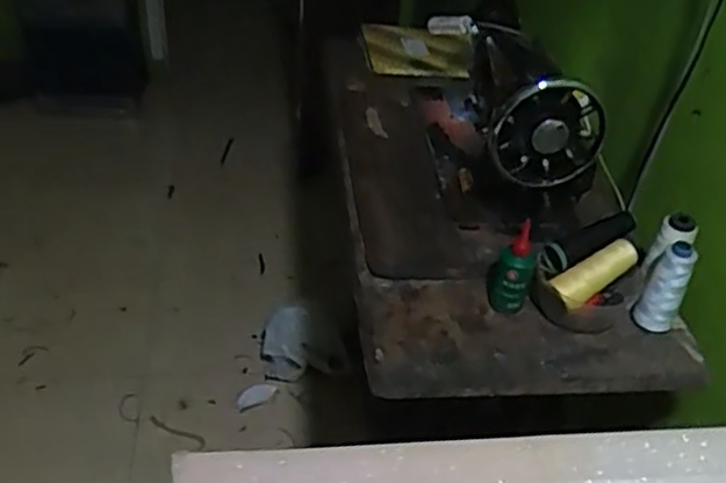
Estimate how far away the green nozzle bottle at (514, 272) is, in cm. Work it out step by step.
Edges: (527, 218), (500, 313)
Physical span ≈ 11.3 cm
Apparent span = √((527 - 500)² + (313 - 218)²) = 99 px
Focal length ≈ 760 px
Distance from the camera = focal length × physical span / apparent span = 760 × 11.3 / 99 = 86.7 cm
